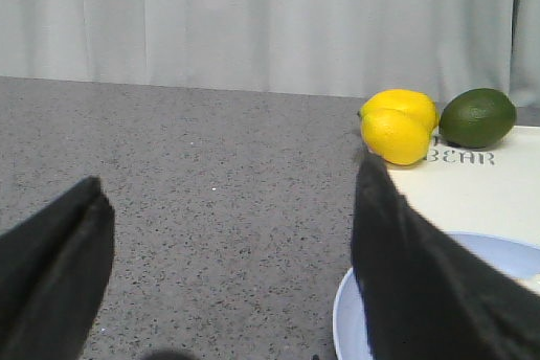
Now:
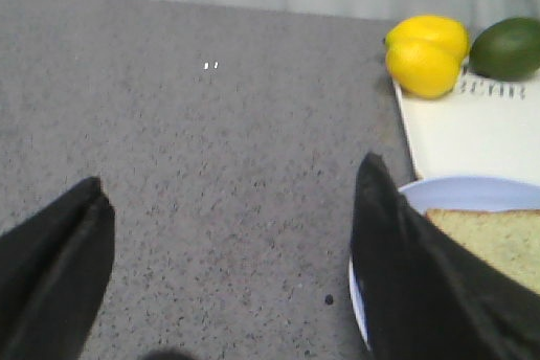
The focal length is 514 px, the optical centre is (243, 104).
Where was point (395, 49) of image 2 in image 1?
[368, 118]
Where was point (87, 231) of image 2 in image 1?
on the gripper
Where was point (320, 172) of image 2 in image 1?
[303, 238]
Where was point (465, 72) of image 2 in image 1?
[436, 142]
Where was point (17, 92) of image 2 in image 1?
[8, 173]
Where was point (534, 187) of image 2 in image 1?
[506, 243]
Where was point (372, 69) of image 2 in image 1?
[349, 142]
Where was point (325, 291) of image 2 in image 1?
[312, 351]
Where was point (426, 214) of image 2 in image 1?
hidden
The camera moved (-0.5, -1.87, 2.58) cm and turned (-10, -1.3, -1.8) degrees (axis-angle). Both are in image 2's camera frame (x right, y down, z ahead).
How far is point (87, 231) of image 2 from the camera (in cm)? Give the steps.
Match in image 1: it moves with the camera, so can't triangulate
Estimated depth ≈ 9.4 cm
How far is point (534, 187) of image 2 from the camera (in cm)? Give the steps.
Match in image 1: (506, 243)
Lens distortion: small
With the camera's turn undone = (506, 243) rotated by (10, 1.3, 1.8) degrees = (509, 159)
Disparity in y = 159 − 187 = -28 px
Pixels from centre = 159 − 104 = 55 px
Depth = (focal length × move down − pixels from centre × move ahead) ÷ disparity = (514 × (-1.87) − 55 × 2.58) ÷ (-28) = (-961.18 − 141.9) ÷ (-28) = -1103.08 ÷ (-28) = 39.4 cm
